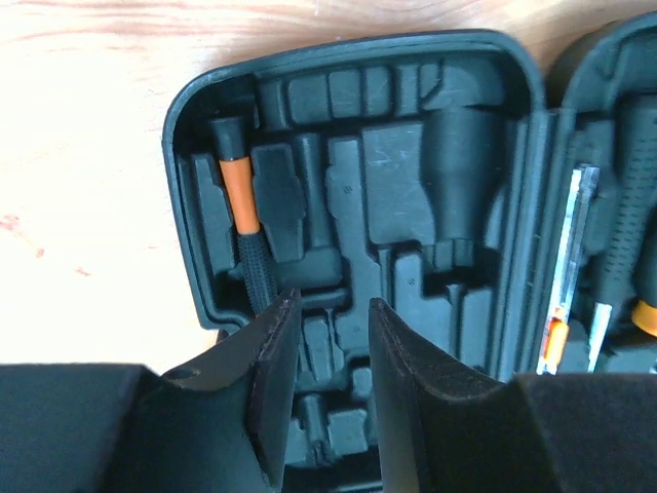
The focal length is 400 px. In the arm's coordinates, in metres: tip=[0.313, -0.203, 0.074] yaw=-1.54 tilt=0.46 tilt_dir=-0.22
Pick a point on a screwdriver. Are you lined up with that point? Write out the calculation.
Screwdriver: at (638, 115)
Where the gripper would land: (324, 256)
Gap right in the image ≈ 0.135 m
Gap up in the image ≈ 0.063 m
Image right, in the arm's axes = (cos(yaw), sin(yaw)) = (cos(-1.54), sin(-1.54)) = (0.031, -1.000)
Image up, in the arm's axes = (-sin(yaw), cos(yaw)) = (1.000, 0.031)
Move = gap right × image right + gap up × image up = 0.135 × (0.031, -1.000) + 0.063 × (1.000, 0.031) = (0.067, -0.133) m
Target = tip + move = (0.313, -0.203) + (0.067, -0.133) = (0.380, -0.336) m
Length of the move = √(0.067² + (-0.133)²) = 0.149 m
Lined up (within 0.02 m)? 0.149 ≥ 0.02, so no
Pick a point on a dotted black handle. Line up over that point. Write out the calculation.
Dotted black handle: at (254, 254)
Where the gripper would land: (324, 256)
Gap right in the image ≈ -0.031 m
Gap up in the image ≈ 0.004 m
Image right, in the arm's axes = (cos(yaw), sin(yaw)) = (cos(-1.54), sin(-1.54)) = (0.031, -1.000)
Image up, in the arm's axes = (-sin(yaw), cos(yaw)) = (1.000, 0.031)
Move = gap right × image right + gap up × image up = -0.031 × (0.031, -1.000) + 0.004 × (1.000, 0.031) = (0.003, 0.031) m
Target = tip + move = (0.313, -0.203) + (0.003, 0.031) = (0.316, -0.172) m
Length of the move = √(0.003² + 0.031²) = 0.031 m
Lined up before the move (within 0.02 m)? 0.031 ≥ 0.02, so no
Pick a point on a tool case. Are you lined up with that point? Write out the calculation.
Tool case: at (416, 158)
Where the gripper would land: (324, 256)
Gap right in the image ≈ 0.037 m
Gap up in the image ≈ 0.045 m
Image right, in the arm's axes = (cos(yaw), sin(yaw)) = (cos(-1.54), sin(-1.54)) = (0.031, -1.000)
Image up, in the arm's axes = (-sin(yaw), cos(yaw)) = (1.000, 0.031)
Move = gap right × image right + gap up × image up = 0.037 × (0.031, -1.000) + 0.045 × (1.000, 0.031) = (0.046, -0.036) m
Target = tip + move = (0.313, -0.203) + (0.046, -0.036) = (0.359, -0.239) m
Length of the move = √(0.046² + (-0.036)²) = 0.058 m
Lined up (within 0.02 m)? 0.058 ≥ 0.02, so no
